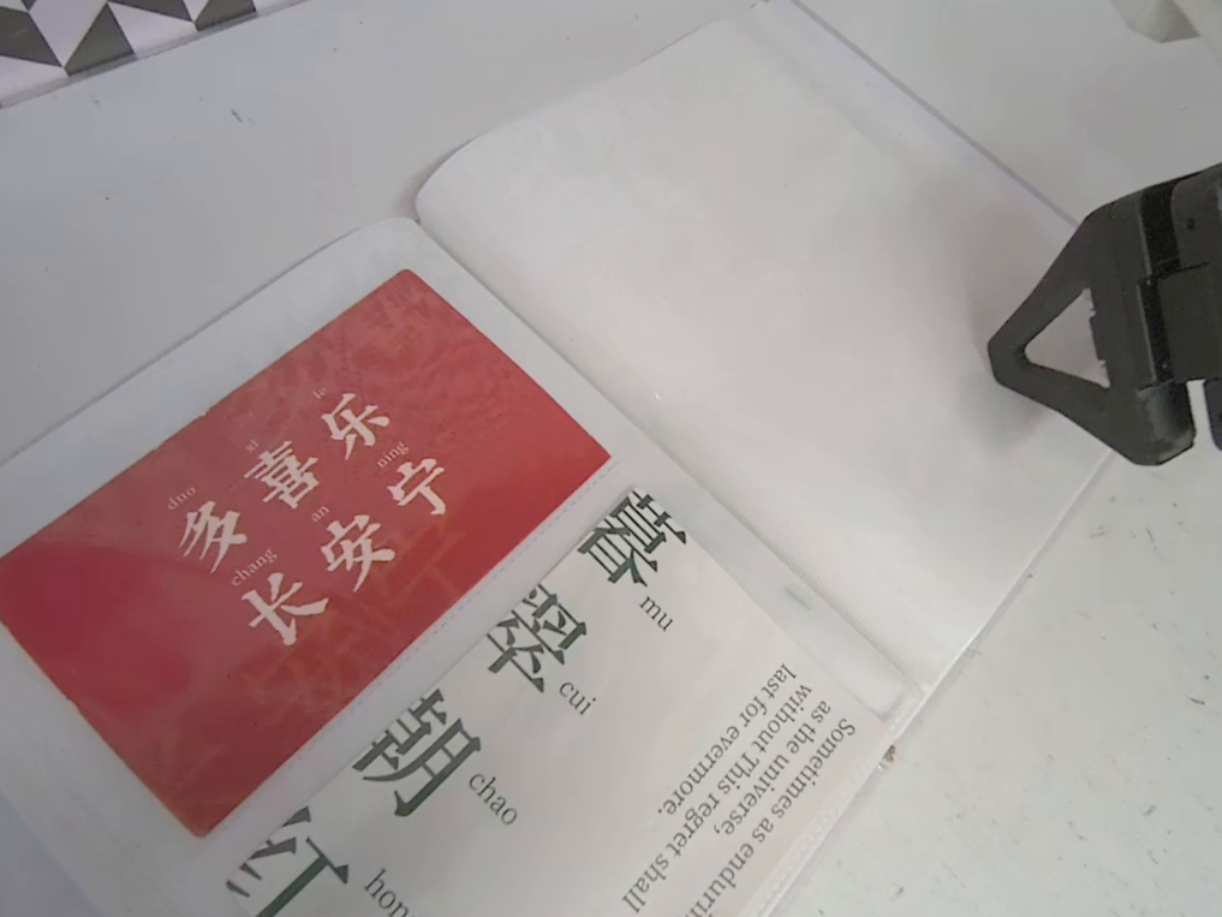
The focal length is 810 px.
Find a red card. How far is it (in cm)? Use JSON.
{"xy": [215, 601], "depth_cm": 23.8}
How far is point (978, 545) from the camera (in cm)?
28.4
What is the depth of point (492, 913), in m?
0.216
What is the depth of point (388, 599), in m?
0.245
